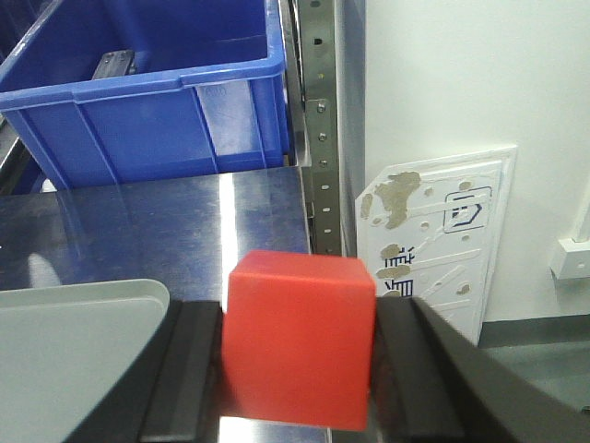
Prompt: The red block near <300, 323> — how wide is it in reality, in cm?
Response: ~3.2 cm

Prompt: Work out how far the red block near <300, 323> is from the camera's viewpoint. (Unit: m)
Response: ~0.097 m

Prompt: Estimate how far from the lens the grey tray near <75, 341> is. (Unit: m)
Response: ~0.375 m

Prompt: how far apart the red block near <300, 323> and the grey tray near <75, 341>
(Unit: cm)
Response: ~34.4 cm

